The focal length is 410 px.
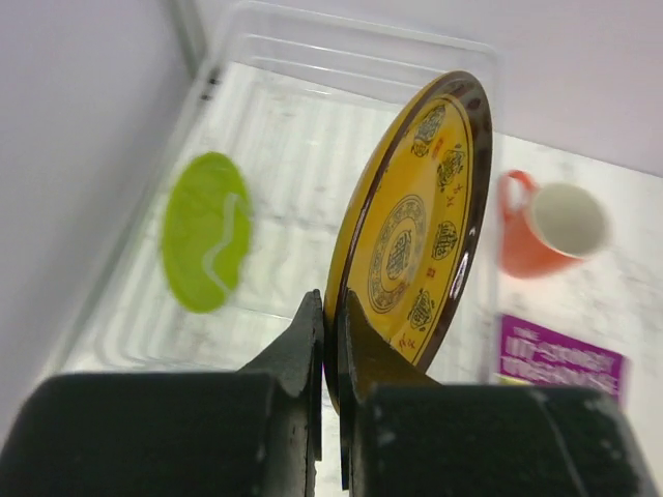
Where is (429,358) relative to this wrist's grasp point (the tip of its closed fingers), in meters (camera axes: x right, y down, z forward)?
(0.053, 0.042, 0.075)

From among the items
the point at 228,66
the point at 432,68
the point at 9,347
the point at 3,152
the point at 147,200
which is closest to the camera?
the point at 3,152

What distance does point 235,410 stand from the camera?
0.033 m

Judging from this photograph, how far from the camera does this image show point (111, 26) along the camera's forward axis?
1.295 feet

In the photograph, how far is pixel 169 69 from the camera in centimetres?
51.4

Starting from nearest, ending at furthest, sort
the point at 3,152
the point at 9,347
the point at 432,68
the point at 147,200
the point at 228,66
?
the point at 3,152, the point at 9,347, the point at 432,68, the point at 147,200, the point at 228,66

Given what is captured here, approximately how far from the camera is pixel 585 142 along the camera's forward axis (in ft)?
1.705

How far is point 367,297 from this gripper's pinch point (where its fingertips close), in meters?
0.030

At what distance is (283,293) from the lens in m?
0.443

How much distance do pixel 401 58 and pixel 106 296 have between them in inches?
16.93

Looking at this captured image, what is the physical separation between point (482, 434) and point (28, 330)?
494mm

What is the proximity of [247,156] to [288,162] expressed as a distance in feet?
0.171

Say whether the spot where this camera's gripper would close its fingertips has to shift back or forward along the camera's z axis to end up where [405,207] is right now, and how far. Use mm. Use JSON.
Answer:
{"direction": "forward", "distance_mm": 36}

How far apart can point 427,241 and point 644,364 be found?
389 mm

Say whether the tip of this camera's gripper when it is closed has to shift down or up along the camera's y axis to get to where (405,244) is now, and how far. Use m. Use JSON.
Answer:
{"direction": "up", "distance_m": 0.021}

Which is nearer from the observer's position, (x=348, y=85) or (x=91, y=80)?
(x=91, y=80)

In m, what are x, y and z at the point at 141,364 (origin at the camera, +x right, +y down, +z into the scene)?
(-0.198, 0.116, 0.406)

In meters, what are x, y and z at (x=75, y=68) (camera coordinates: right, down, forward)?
(-0.240, -0.166, 0.367)

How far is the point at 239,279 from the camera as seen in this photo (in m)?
0.435

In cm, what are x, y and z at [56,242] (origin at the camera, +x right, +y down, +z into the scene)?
(-28.5, -0.7, 40.7)

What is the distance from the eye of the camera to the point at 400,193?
177 mm

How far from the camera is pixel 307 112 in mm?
537

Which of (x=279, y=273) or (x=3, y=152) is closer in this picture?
(x=3, y=152)

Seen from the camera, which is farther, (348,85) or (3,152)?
(348,85)

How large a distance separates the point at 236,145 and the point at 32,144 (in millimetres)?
217

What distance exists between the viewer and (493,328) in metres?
0.438
